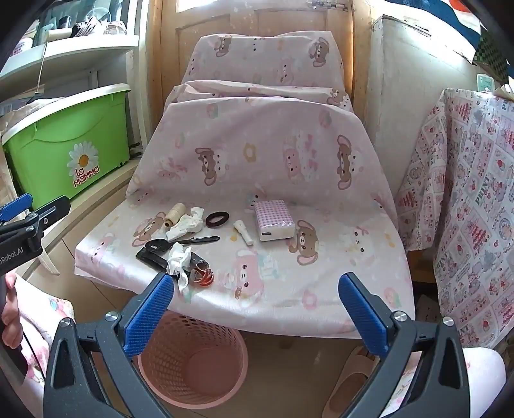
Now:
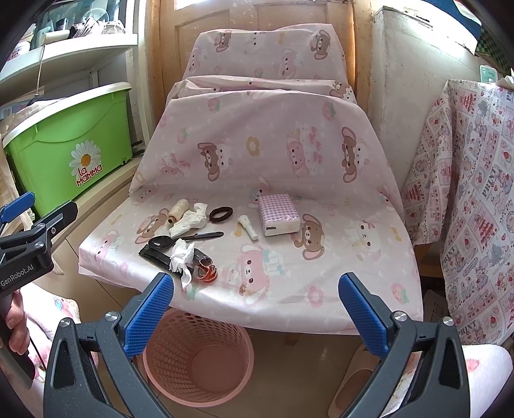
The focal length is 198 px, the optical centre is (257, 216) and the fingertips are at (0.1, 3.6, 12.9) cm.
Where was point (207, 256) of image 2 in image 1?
[203, 260]
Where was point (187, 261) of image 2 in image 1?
[184, 264]
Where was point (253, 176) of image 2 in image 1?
[249, 182]
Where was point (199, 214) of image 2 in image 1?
[196, 218]
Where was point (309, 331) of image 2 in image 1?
[304, 334]
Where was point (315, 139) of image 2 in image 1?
[311, 146]
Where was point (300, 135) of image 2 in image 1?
[296, 142]
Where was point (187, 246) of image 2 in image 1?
[184, 250]
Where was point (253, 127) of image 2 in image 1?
[250, 134]
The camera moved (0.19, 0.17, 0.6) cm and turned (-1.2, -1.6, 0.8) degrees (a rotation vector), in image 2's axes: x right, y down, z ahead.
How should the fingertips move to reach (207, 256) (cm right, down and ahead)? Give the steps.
Same point in image 1: (203, 260)
Lens distortion: small
Without the rotation = (203, 260) rotated by (1.2, 1.6, -0.8) degrees = (210, 256)
Shift in x = 210 - 207 = 3 px, too small to triangulate
Depth ~ 23.5 cm
Right of the camera ~ -6.1 cm
Down from the camera ~ 4.8 cm
Offset = (right, down, depth) - fingertips = (-6.1, 4.8, 23.5) - (0.1, 3.6, 12.9) = (-6.2, 1.2, 10.6) cm
Is that point where the fingertips would close? no
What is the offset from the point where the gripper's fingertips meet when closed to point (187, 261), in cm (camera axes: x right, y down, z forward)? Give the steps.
Same point in image 1: (184, 264)
Lens distortion: small
Without the rotation = (184, 264) rotated by (1.2, 1.6, -0.8) degrees = (191, 260)
Shift in x = 191 - 187 = 4 px, too small to triangulate
Depth ~ 22.3 cm
Right of the camera ~ -8.3 cm
Down from the camera ~ 5.3 cm
Offset = (right, down, depth) - fingertips = (-8.3, 5.3, 22.3) - (0.1, 3.6, 12.9) = (-8.4, 1.7, 9.4) cm
Is that point where the fingertips would close? no
